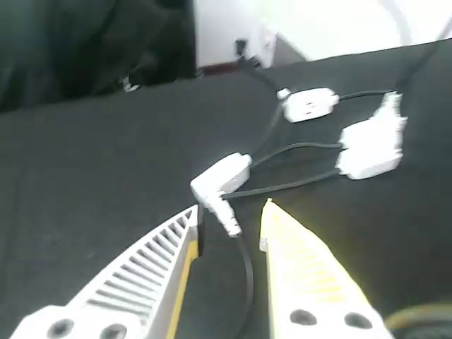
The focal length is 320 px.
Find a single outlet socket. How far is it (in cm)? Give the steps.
Pixel: (311, 105)
Opposite edges: (284, 110), (337, 98)
Size in the image = sqrt((337 - 284)^2 + (110 - 98)^2) = 54 px
True size: about 6.6 cm
Depth = focal length * true size / size in the image = 320 * 6.6 / 54 = 39.1 cm
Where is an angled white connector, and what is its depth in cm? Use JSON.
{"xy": [222, 177], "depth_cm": 28.7}
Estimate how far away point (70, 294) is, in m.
0.24
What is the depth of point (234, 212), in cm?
29.5
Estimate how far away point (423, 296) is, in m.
0.24
